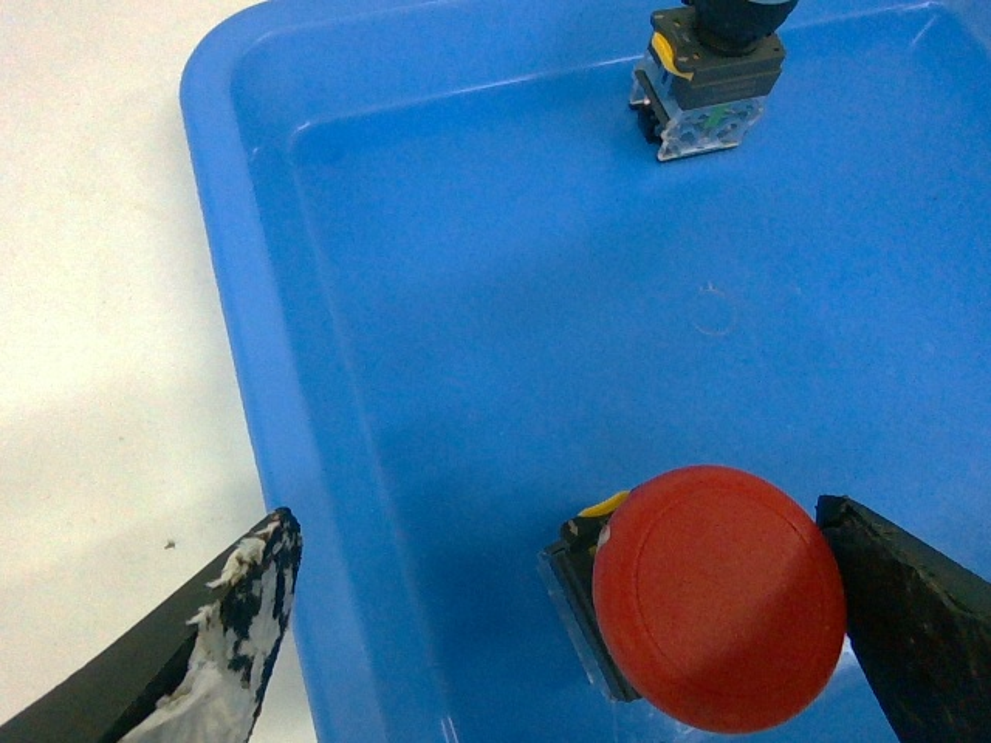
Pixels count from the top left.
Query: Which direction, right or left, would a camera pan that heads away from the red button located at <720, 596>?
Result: left
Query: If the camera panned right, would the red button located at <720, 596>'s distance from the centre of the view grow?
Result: no
